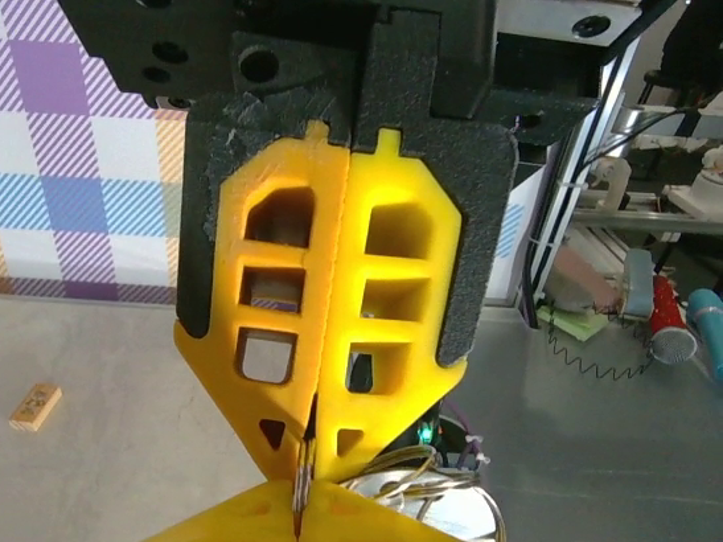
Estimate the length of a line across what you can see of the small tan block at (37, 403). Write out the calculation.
Real size ≈ 6.2 cm
Endpoints: (20, 428), (51, 384)
Size in pixels = √((51 − 20)² + (428 − 384)²) = 54 px
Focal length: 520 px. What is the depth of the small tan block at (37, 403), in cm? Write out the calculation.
Depth = focal length × real size ÷ size in pixels = 520 × 6.2 ÷ 54 = 59.7 cm
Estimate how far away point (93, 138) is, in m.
0.71
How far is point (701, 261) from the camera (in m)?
2.09
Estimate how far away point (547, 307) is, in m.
0.80
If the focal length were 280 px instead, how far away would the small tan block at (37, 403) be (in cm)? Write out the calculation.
Depth = focal length × real size ÷ size in pixels = 280 × 6.2 ÷ 54 = 32.1 cm
